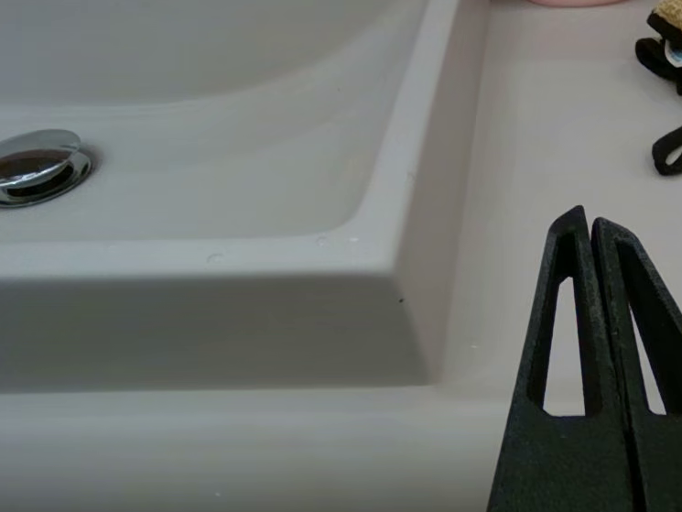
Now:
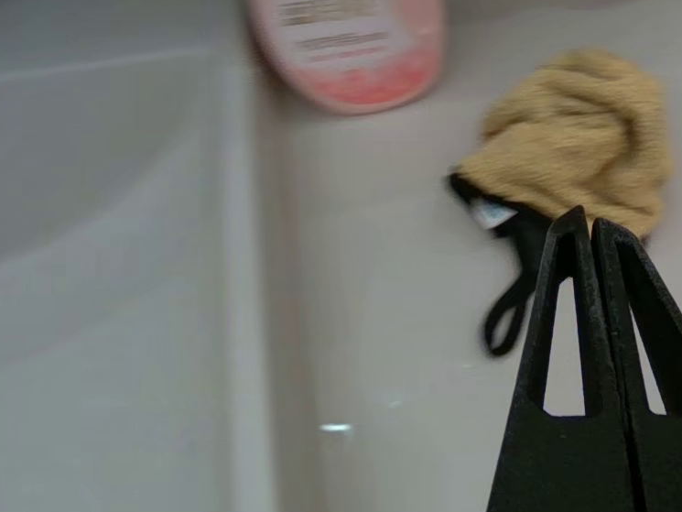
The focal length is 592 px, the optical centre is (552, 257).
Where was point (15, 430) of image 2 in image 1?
[207, 189]
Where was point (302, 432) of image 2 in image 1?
[454, 177]
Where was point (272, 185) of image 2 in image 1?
[475, 18]
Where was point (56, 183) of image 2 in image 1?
[301, 5]
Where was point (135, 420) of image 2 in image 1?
[303, 188]
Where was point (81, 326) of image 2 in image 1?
[282, 127]
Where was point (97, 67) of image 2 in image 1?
out of view
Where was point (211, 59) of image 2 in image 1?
out of view
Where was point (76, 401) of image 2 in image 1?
[260, 174]
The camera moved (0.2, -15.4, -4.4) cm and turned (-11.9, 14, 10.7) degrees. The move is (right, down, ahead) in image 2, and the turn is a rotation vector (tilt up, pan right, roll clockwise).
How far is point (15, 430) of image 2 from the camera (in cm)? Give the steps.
Same point in image 1: (207, 189)
Lens distortion: small
With the camera's turn undone = (207, 189) rotated by (11.9, -14, -10.7) degrees = (-67, 131)
Shift in y = 131 − 430 = -299 px
Pixels from centre = 131 − 257 = -126 px
Depth = (focal length × move down − pixels from centre × move ahead) ÷ shift = (592 × (-15.4) − (-126) × (-4.4)) ÷ (-299) = (-9116.8 − 554.4) ÷ (-299) = -9671.2 ÷ (-299) = 32.3 cm
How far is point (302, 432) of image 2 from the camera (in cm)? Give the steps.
Same point in image 1: (454, 177)
Lens distortion: small
With the camera's turn undone = (454, 177) rotated by (11.9, -14, -10.7) degrees = (259, 72)
Shift in y = 72 − 432 = -360 px
Pixels from centre = 72 − 257 = -185 px
Depth = (focal length × move down − pixels from centre × move ahead) ÷ shift = (592 × (-15.4) − (-185) × (-4.4)) ÷ (-360) = (-9116.8 − 814) ÷ (-360) = -9930.8 ÷ (-360) = 27.6 cm
